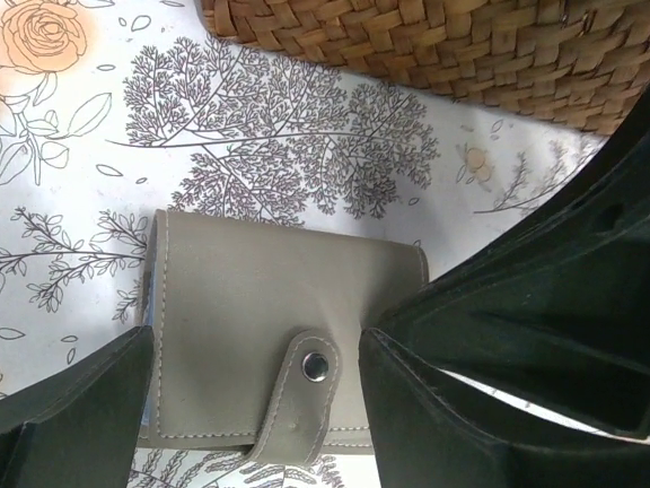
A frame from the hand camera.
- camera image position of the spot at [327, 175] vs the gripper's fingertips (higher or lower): Higher
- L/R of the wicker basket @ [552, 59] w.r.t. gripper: Right
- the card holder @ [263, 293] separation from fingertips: 17 millimetres
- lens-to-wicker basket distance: 178 millimetres
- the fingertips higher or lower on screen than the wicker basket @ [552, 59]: Lower
